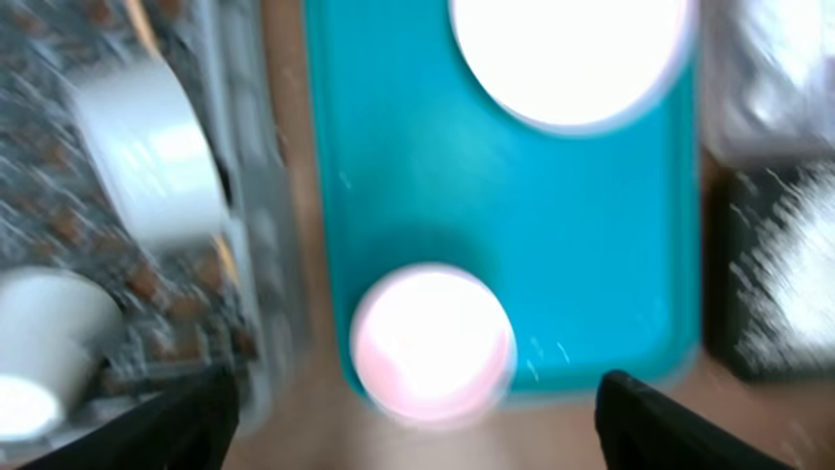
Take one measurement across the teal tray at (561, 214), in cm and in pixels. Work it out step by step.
Physical span ≈ 30.9 cm
Edges: (324, 199), (697, 190)
Span in pixels = √((697 - 324)² + (199 - 190)²) = 373 px
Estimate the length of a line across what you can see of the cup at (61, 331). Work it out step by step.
Physical span ≈ 10.3 cm
Edges: (61, 270), (61, 423)
Span in pixels = 423 - 270 = 153 px
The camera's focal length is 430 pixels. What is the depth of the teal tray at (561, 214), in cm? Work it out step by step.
Depth = focal length · physical span / span in pixels = 430 · 30.9 / 373 = 35.6 cm
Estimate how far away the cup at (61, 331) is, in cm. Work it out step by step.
Depth = focal length · physical span / span in pixels = 430 · 10.3 / 153 = 28.9 cm
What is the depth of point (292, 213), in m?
0.338
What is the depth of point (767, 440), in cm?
39.0
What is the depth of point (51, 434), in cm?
26.5
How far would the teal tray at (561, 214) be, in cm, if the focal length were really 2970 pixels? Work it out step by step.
Depth = focal length · physical span / span in pixels = 2970 · 30.9 / 373 = 246.0 cm
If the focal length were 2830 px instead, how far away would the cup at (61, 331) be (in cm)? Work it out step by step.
Depth = focal length · physical span / span in pixels = 2830 · 10.3 / 153 = 190.5 cm
